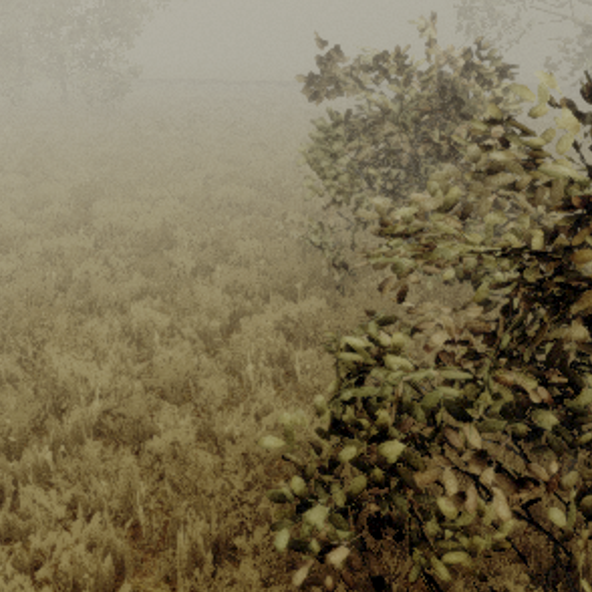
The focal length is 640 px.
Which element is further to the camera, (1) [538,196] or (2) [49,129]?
(2) [49,129]

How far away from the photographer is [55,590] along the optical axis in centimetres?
457

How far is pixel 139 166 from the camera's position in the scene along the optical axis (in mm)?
14420

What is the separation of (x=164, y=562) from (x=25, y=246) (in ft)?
19.1

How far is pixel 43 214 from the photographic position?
10597 mm

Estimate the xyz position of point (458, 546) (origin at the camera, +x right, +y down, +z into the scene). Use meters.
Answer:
(0.88, 1.37, 4.30)

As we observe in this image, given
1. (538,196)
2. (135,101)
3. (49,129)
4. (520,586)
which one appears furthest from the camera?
(135,101)

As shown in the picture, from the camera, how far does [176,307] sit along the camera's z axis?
25.6 feet

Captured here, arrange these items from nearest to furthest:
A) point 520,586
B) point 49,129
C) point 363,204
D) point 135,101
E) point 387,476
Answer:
point 387,476, point 520,586, point 363,204, point 49,129, point 135,101

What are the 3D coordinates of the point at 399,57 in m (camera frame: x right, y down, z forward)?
(1.24, -2.89, 7.61)

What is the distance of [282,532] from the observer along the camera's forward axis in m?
3.89

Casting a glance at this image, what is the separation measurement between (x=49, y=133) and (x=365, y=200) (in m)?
15.4

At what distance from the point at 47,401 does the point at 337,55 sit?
5.33 m

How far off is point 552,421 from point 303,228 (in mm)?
6270

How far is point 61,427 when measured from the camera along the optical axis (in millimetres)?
6000

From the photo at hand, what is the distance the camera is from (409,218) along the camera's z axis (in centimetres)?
438

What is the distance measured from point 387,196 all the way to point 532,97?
571 cm

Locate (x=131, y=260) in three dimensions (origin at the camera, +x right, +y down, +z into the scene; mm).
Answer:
(-2552, -567, 9779)

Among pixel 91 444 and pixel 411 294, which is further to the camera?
pixel 411 294

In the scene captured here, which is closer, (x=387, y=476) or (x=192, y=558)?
(x=387, y=476)

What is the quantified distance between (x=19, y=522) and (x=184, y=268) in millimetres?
5036

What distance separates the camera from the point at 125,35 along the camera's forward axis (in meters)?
22.1

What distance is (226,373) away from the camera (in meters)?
7.35
